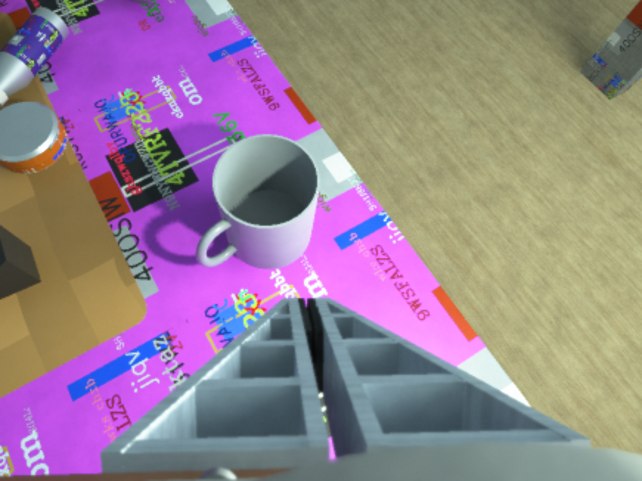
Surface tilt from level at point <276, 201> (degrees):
0
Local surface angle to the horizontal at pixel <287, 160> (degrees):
90
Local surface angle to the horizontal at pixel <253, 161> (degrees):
90
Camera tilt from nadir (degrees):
23
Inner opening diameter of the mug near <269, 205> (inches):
3.7
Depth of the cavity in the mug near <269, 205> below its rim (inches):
4.1
